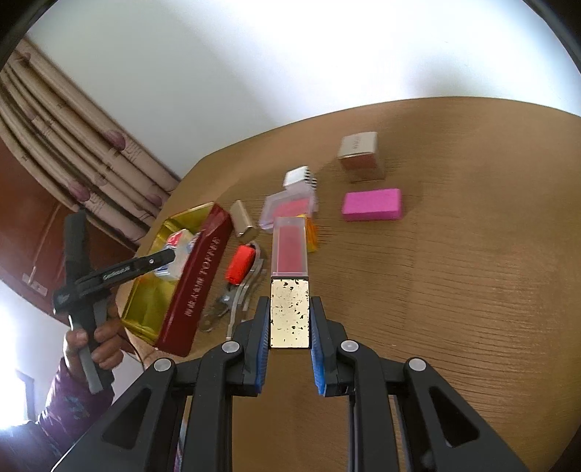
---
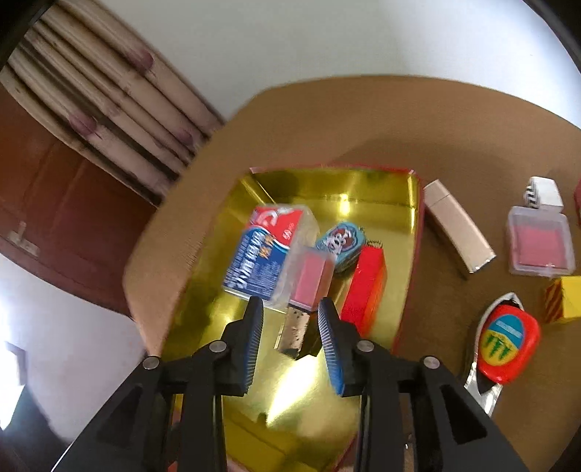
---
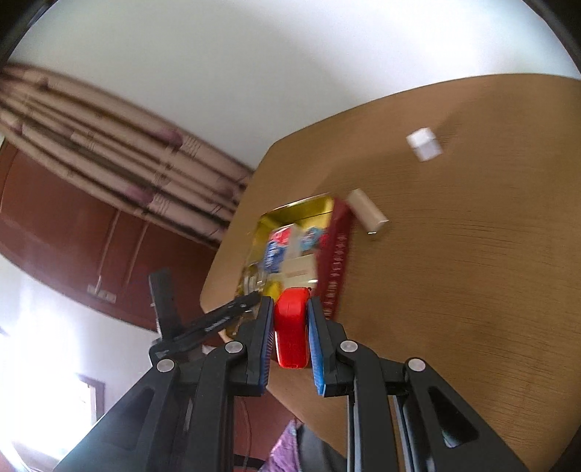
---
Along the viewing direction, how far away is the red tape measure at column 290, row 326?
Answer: It's roughly 10.5 centimeters from the lens.
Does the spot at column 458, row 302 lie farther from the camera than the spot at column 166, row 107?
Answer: No
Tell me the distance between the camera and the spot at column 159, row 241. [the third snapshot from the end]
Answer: Roughly 41.8 centimeters from the viewpoint.
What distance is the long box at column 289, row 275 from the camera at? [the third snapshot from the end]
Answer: About 12.5 centimeters from the camera.
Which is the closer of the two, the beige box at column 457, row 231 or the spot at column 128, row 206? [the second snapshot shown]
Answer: Should be the beige box at column 457, row 231.
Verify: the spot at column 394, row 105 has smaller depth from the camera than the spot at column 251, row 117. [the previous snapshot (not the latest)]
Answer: Yes
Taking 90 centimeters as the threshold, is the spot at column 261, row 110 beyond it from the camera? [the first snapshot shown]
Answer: No
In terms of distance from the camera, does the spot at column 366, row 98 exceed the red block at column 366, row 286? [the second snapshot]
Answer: Yes
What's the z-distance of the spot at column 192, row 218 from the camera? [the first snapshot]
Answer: Roughly 39.9 centimeters.
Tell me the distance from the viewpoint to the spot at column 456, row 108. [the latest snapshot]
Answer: I'd say 24.3 centimeters.
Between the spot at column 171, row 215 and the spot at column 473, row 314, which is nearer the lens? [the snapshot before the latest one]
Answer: Going with the spot at column 473, row 314.
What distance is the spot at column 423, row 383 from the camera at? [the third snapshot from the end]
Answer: I'd estimate 5.8 centimeters.
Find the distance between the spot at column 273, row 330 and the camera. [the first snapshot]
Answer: Somewhere near 10.7 centimeters.
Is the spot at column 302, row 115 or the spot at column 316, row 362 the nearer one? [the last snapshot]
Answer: It looks like the spot at column 316, row 362 is nearer.
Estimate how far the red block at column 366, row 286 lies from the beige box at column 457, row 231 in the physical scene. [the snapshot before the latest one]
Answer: It comes to 8.5 centimeters.
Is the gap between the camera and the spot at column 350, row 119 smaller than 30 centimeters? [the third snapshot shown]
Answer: No
